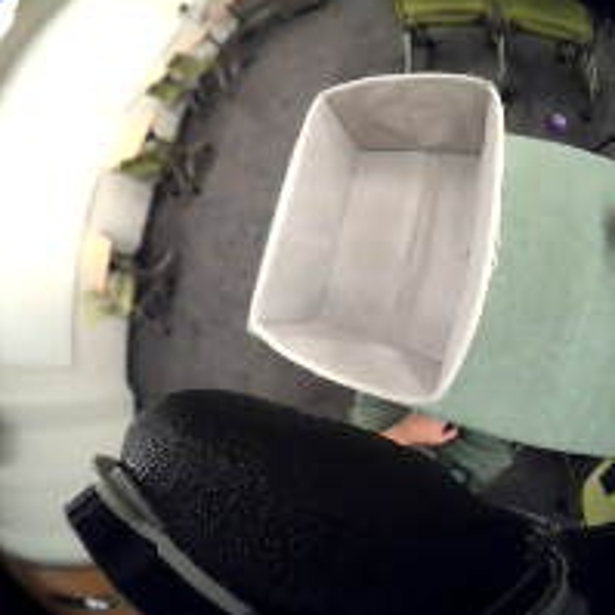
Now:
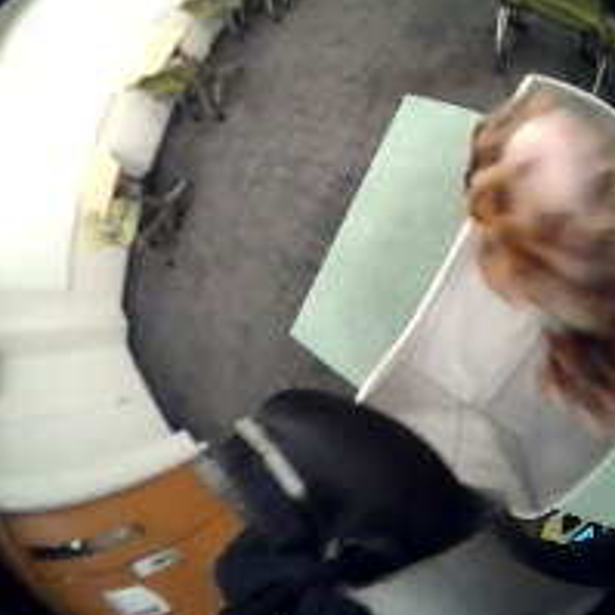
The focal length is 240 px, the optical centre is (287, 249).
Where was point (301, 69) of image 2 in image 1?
[257, 137]
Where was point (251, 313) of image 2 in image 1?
[246, 361]
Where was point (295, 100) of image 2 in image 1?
[255, 164]
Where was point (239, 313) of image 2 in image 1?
[235, 363]
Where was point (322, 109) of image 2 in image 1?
[278, 167]
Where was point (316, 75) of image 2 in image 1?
[269, 140]
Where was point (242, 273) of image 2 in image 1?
[232, 324]
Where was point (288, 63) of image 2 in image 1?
[246, 134]
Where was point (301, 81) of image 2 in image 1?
[258, 148]
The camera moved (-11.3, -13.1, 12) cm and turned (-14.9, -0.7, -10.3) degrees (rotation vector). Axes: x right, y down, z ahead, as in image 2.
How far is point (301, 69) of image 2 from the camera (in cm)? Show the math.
Same point in image 1: (257, 137)
Lens distortion: too large to triangulate
Depth by eye ≈ 139.9 cm
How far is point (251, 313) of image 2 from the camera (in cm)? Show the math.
Same point in image 1: (246, 361)
Lens distortion: too large to triangulate
Depth by eye ≈ 144.1 cm
